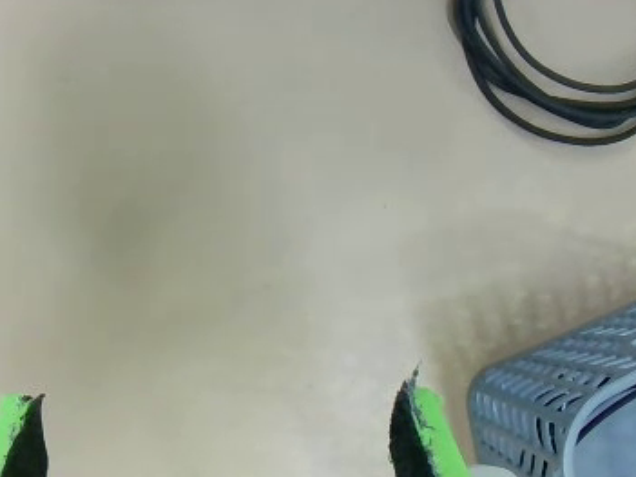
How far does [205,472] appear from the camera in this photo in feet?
1.05

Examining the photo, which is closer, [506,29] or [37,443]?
[37,443]

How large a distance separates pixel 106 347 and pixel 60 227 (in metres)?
0.07

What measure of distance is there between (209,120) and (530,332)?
20.8 cm

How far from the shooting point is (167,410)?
31.7 cm

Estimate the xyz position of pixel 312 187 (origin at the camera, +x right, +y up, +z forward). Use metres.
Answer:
(-0.003, 0.026, 0.333)

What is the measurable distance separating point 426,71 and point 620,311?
0.581 feet

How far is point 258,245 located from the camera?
0.33 m

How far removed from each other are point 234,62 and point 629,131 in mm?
233

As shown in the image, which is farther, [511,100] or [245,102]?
[511,100]

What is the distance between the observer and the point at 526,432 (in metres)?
0.26

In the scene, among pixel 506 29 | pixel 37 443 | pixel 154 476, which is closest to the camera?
pixel 37 443

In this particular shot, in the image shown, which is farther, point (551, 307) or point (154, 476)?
point (551, 307)

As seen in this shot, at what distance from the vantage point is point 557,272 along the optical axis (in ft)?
1.16

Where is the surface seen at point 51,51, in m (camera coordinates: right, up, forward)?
(-0.138, 0.099, 0.313)

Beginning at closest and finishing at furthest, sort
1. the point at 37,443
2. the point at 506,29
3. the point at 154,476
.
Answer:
the point at 37,443
the point at 154,476
the point at 506,29

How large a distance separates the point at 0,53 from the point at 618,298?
375mm

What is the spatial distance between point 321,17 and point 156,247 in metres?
0.15

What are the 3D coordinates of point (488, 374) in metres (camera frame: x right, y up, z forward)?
(0.090, -0.070, 0.330)

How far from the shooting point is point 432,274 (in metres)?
0.34

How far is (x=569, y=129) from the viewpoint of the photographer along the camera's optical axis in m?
0.36

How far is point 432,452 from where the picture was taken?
0.11m

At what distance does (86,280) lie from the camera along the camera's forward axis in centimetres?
31.3
